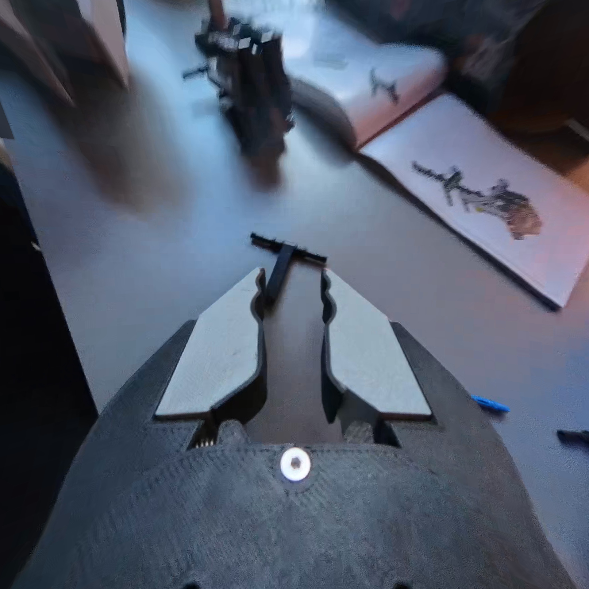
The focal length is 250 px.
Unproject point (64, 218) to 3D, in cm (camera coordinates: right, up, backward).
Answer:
(-15.7, 5.2, -16.8)

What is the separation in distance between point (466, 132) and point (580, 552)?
30.5 centimetres

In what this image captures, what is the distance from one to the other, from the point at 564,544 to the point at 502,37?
0.354 metres

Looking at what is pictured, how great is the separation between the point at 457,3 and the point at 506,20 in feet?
0.150

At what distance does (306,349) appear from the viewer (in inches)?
6.07

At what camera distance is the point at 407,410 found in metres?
0.064

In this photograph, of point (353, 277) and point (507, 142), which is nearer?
point (353, 277)

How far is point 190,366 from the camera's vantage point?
0.247ft

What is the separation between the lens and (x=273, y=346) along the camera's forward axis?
6.03 inches

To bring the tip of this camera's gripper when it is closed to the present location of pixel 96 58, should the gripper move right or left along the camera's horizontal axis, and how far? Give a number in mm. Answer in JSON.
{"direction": "left", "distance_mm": 166}

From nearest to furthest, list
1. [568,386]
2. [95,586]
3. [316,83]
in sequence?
1. [95,586]
2. [568,386]
3. [316,83]

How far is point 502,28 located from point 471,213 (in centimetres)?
15.3

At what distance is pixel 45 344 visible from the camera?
19.6 cm

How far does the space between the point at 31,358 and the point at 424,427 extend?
26.8cm

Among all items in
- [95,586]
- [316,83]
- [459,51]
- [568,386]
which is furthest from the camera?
[459,51]

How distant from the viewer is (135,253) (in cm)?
16.5

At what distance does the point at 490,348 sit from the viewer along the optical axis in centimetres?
16.6

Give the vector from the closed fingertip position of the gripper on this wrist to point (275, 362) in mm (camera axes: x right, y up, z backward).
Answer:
(-11, -55, 3)

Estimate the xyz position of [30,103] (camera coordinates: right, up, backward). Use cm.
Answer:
(-21.2, 15.3, -19.9)

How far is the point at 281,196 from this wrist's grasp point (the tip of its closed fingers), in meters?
0.074

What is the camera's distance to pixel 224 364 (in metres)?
0.076

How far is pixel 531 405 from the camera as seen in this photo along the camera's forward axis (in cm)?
15.6

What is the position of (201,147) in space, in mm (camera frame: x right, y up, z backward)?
(-75, 119, -200)

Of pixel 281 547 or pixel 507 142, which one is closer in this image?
pixel 281 547

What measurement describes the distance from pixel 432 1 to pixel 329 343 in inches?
13.27

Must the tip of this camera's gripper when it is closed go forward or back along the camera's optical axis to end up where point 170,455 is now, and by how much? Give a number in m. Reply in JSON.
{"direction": "back", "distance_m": 0.098}

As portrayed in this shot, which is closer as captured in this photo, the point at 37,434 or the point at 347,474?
the point at 347,474
